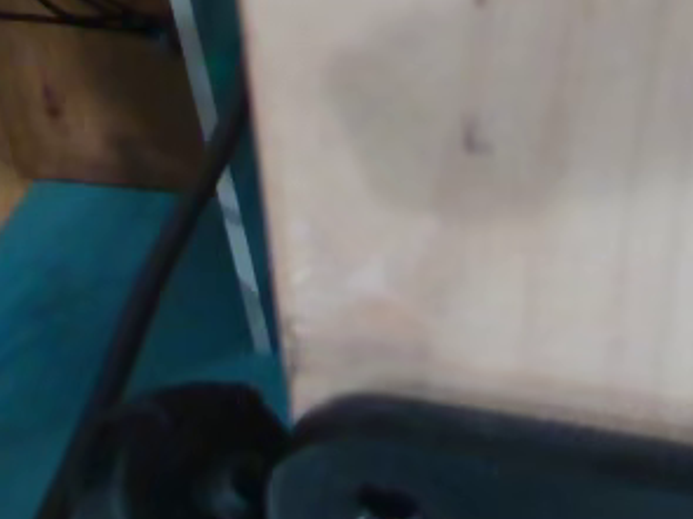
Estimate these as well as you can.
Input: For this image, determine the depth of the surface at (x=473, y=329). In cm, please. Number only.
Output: 12
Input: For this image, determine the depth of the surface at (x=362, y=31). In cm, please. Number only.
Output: 11
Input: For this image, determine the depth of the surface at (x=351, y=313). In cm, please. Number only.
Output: 13
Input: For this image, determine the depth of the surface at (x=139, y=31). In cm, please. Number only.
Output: 100
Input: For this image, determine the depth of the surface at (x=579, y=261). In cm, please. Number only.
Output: 12
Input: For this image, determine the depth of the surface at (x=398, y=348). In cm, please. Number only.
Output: 13
